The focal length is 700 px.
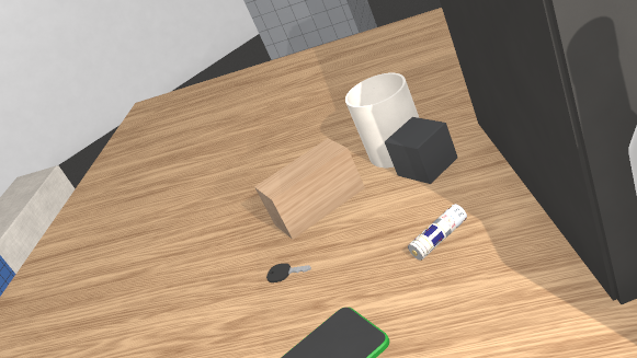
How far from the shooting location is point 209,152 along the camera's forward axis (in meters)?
1.124

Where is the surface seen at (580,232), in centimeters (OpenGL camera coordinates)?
(22.6, -4.6, -60.0)

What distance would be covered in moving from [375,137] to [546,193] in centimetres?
25.6

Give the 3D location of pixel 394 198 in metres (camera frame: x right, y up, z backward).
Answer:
(0.089, -0.023, -0.829)

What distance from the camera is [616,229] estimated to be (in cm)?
53.9

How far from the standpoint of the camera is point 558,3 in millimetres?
441

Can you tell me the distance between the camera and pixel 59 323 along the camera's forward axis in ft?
2.918

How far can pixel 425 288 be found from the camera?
687mm

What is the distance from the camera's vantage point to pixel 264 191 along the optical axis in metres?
0.834

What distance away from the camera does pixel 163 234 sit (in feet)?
3.178

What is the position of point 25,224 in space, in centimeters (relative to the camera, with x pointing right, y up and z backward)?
(-86.3, -13.5, -213.5)

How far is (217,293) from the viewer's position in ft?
2.665

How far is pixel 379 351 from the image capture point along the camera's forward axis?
63.8 centimetres
